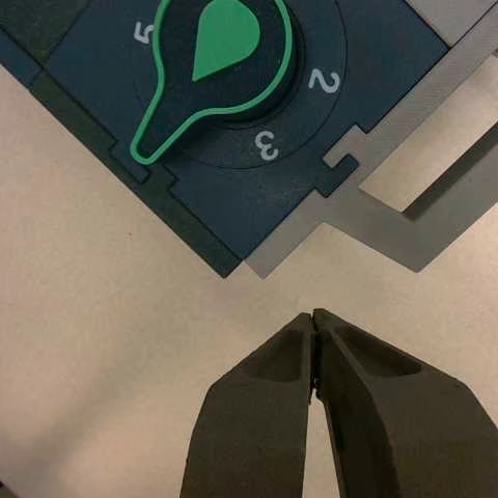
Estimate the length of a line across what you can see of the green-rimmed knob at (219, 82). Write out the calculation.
Actual size ≈ 3.8 cm
Opposite edges: (158, 82), (287, 82)
Apparent size = 287 − 158 = 129 px
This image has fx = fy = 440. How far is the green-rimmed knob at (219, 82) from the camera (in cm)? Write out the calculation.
Depth = focal length × actual size / apparent size = 440 × 3.8 / 129 = 13.0 cm
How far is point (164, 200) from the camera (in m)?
0.16
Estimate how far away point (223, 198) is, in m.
0.15
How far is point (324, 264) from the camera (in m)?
0.25
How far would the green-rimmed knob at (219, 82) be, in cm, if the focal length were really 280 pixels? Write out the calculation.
Depth = focal length × actual size / apparent size = 280 × 3.8 / 129 = 8.2 cm
